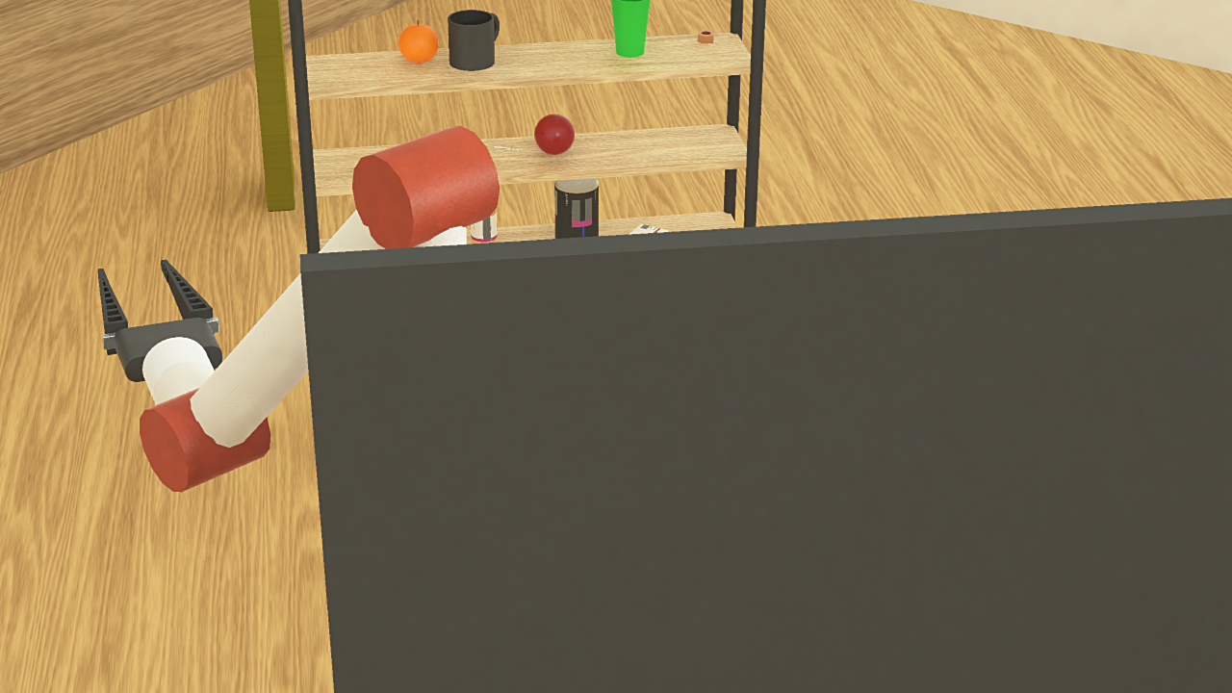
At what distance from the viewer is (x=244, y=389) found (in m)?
1.620

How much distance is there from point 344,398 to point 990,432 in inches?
14.25

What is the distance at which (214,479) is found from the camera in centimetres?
340.4

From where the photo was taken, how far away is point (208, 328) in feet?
5.973

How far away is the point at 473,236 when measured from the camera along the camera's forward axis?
3.388 metres

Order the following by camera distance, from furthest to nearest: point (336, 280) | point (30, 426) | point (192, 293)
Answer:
point (30, 426)
point (192, 293)
point (336, 280)

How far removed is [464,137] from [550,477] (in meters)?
0.462

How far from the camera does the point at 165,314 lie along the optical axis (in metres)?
3.908

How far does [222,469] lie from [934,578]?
71.7cm

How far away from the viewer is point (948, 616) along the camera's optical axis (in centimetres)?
119.6

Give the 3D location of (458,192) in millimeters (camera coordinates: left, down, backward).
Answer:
(116, -113, -1481)

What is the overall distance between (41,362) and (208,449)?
7.253ft

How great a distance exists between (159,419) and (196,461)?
47 millimetres

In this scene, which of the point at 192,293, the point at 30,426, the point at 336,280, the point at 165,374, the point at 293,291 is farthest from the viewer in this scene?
the point at 30,426

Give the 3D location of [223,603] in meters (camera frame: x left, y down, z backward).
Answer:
(0.603, 0.395, -3.105)

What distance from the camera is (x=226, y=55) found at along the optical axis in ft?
16.207

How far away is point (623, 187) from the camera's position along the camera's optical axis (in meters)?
4.425

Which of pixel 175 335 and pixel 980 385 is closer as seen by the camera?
pixel 980 385

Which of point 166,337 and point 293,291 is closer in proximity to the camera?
point 293,291

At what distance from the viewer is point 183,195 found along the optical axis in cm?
437.3

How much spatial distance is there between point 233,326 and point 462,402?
9.408 ft

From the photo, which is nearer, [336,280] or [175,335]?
[336,280]

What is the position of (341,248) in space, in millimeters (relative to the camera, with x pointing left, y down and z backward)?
(208, -74, -1530)
